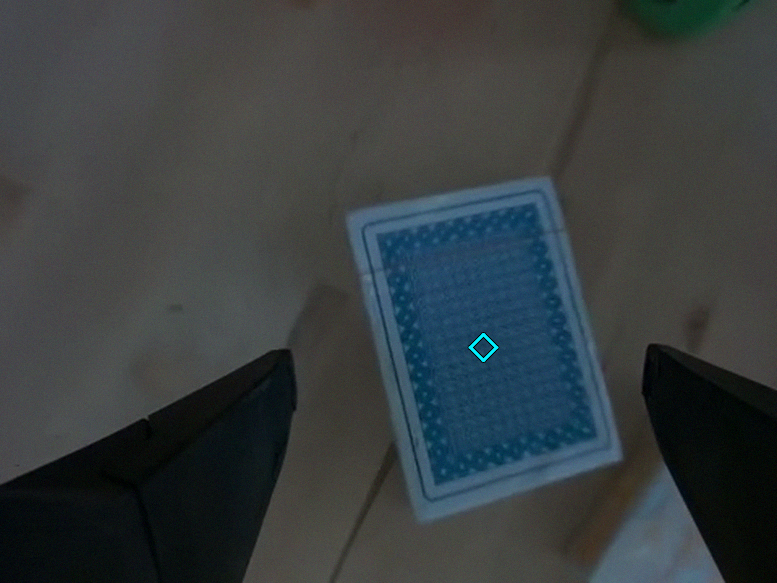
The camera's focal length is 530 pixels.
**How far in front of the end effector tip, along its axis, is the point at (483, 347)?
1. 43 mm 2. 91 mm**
1.

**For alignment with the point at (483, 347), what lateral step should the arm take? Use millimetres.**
5 mm right

